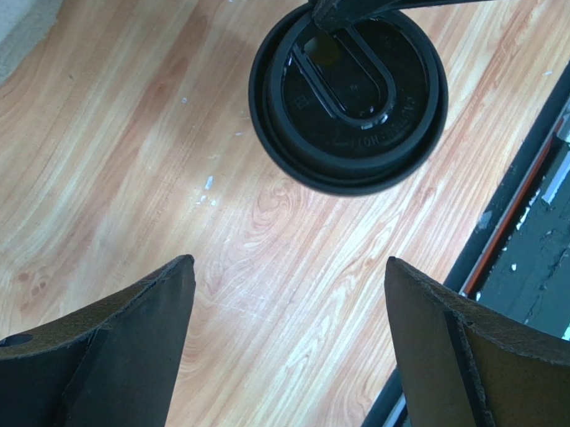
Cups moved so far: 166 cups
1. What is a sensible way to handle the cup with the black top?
Grip it gently and keep it upright.
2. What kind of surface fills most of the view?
A light wood-grain surface
3. how far is it pixel <484, 329> to the lid seen at <349, 94>
(Unit: centimetres)
It comes to 12 centimeters.
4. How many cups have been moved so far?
166 cups
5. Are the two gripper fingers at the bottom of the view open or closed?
The gripper is open, with a wide gap between its fingers.
